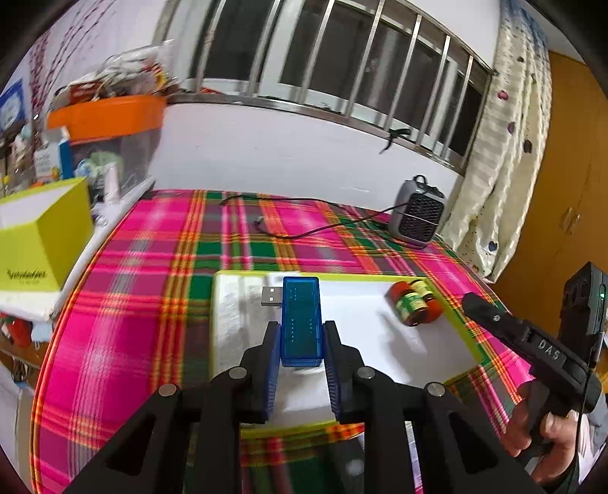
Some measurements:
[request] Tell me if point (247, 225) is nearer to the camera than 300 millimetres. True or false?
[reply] false
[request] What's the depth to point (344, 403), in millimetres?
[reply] around 68 millimetres
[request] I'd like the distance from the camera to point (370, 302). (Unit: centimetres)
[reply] around 28.2 centimetres
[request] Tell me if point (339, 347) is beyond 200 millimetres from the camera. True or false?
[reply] false
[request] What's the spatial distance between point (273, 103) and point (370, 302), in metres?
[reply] around 0.539 metres
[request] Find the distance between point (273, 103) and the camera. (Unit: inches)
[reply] around 19.5 inches
